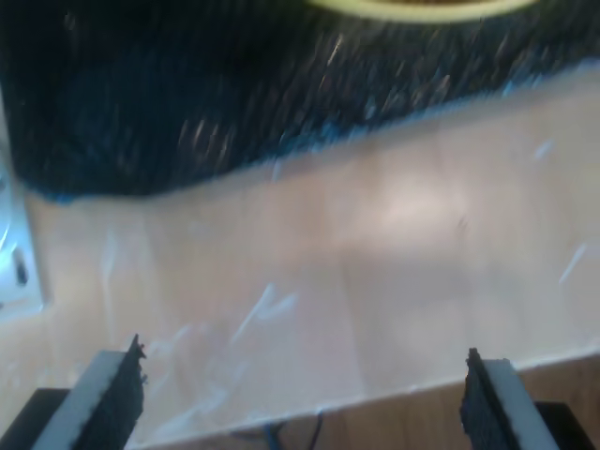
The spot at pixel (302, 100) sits 0.364 metres from the camera.
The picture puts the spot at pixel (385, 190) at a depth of 0.387 metres.
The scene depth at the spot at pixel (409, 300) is 0.387 metres.
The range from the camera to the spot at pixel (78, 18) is 0.375 metres.
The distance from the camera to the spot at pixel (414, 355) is 0.389 metres.
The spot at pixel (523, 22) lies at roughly 0.336 metres from the camera.
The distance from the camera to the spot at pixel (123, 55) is 0.375 metres.
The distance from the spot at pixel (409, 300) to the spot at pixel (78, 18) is 0.287 metres.
